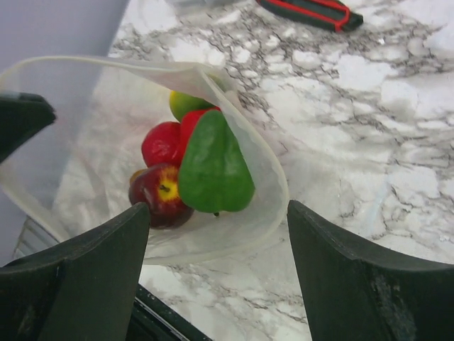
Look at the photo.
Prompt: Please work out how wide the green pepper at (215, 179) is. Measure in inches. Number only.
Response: 2.3

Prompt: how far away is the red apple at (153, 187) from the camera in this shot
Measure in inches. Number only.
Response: 11.1

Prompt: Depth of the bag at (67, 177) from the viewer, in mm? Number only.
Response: 528

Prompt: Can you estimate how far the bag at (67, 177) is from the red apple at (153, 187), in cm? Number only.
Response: 34.0

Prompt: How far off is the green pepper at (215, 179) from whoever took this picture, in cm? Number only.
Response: 23.0

